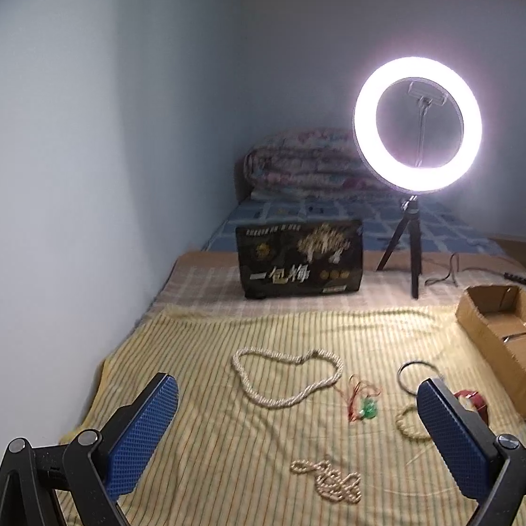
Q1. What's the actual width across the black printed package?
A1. ~5.7 in

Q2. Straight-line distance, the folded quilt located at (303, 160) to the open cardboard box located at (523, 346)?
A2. ~43.2 in

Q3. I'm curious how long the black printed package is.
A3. ~9.4 in

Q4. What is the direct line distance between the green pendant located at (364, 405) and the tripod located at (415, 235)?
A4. ~14.3 in

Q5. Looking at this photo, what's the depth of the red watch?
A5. ~10.9 in

